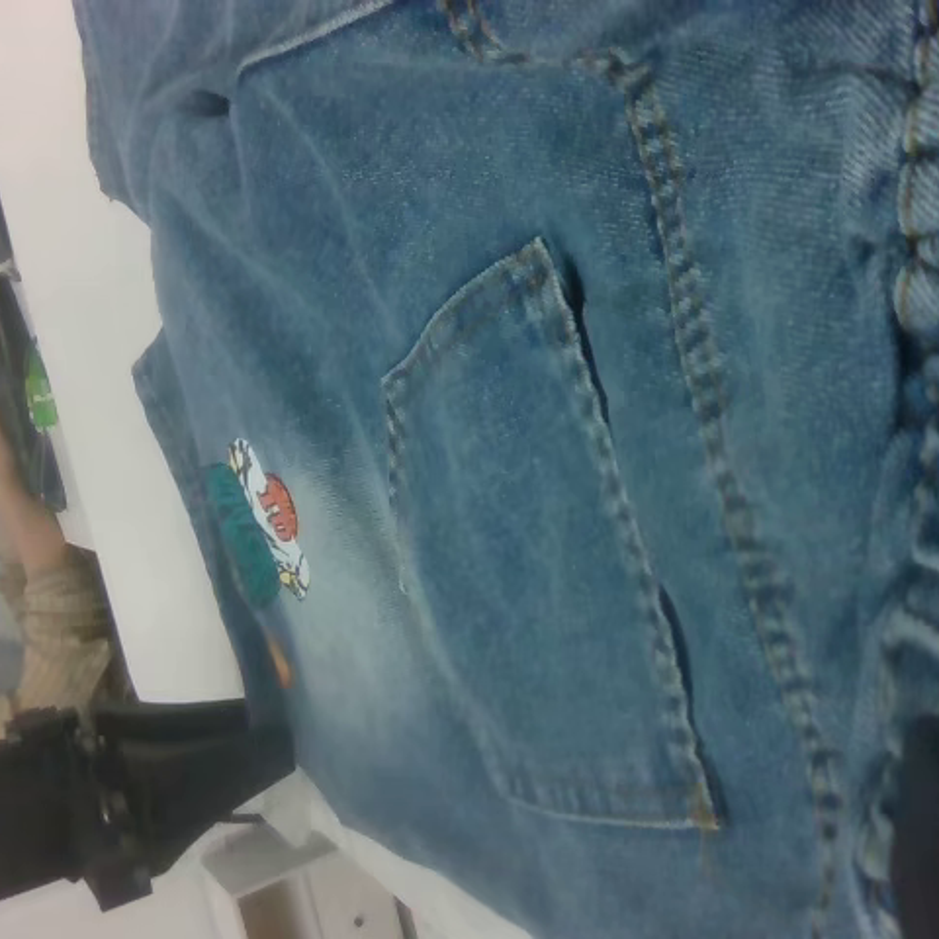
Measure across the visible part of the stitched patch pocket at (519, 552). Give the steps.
Physical span ≈ 12.0 cm
Edges: (443, 308), (603, 820)
Span in the image = √((603 - 443)² + (820 - 308)²) = 536 px
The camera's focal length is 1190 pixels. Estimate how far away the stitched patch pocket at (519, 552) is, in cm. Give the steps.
Depth = focal length × physical span / span in the image = 1190 × 12.0 / 536 = 26.6 cm
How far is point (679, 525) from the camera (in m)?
0.211
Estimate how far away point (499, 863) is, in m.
0.331
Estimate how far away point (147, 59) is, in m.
0.382
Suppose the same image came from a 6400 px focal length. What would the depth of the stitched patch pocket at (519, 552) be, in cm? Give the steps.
Depth = focal length × physical span / span in the image = 6400 × 12.0 / 536 = 143.3 cm
